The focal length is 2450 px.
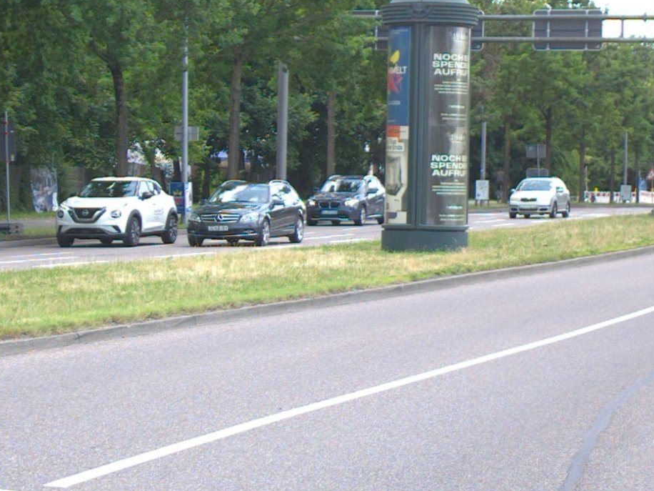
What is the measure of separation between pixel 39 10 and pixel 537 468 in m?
45.2

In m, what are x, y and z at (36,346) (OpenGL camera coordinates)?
(-2.31, -0.80, -19.40)

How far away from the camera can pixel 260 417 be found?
1519 cm

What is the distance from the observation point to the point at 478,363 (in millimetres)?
20370

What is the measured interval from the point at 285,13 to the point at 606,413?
5735 cm

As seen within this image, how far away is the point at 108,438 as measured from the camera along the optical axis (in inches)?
543

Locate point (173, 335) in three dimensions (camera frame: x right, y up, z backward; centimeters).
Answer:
(-135, -79, -2160)

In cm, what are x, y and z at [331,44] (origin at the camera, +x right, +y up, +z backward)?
(14, 630, -7755)

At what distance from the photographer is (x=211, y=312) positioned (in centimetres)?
2348

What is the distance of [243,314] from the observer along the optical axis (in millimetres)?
24286

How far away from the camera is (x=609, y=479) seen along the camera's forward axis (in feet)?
43.3

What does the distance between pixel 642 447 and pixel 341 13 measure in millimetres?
60129

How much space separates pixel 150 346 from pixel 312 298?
650 cm

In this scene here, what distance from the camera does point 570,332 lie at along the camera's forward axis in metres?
24.9

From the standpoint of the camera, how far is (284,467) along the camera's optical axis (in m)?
13.0

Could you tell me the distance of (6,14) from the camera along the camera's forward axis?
56.3 meters

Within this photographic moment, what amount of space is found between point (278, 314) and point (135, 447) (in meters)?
11.7
